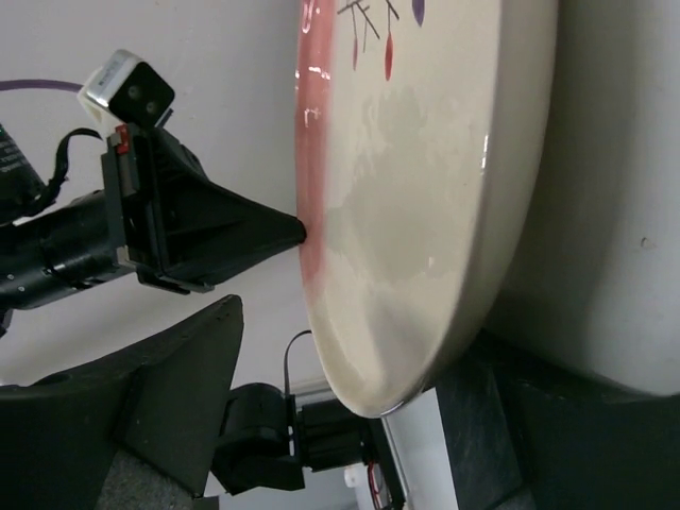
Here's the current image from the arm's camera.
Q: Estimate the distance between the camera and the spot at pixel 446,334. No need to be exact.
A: approx. 3 inches
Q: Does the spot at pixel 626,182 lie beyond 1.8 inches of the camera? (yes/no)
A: yes
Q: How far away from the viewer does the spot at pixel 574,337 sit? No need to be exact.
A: approx. 3 inches
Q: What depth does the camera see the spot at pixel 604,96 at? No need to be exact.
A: approx. 3 inches
